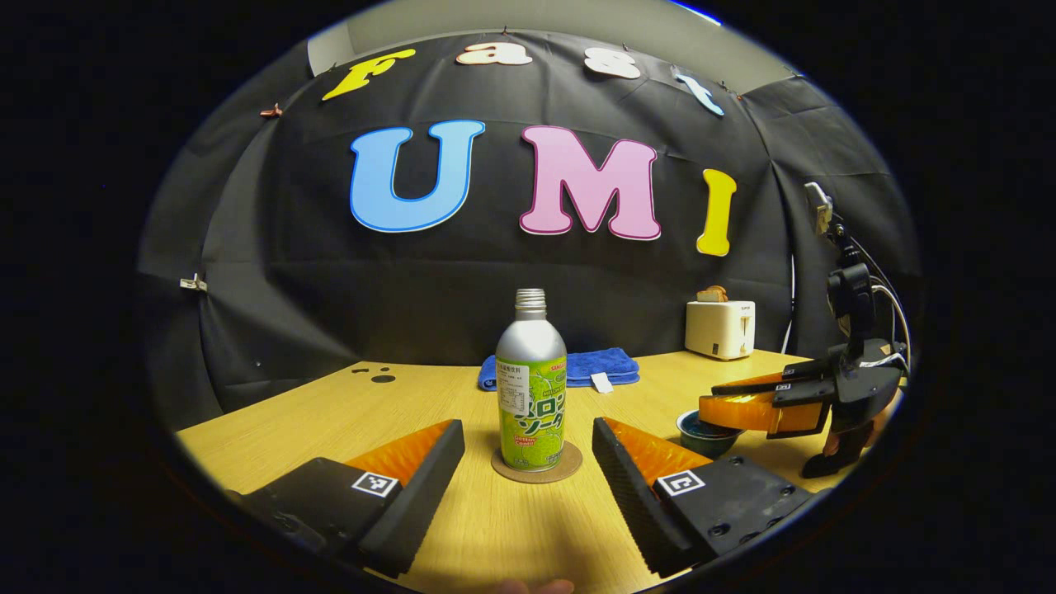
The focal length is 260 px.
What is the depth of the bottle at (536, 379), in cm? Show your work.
True span ~ 5.6 cm
Edges: (497, 379), (565, 379)
Span in the image = 565 - 497 = 68 px
Depth = focal length * true span / span in the image = 260 * 5.6 / 68 = 21.4 cm
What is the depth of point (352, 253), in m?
0.509
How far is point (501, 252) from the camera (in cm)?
55.4
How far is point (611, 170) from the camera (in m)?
0.537
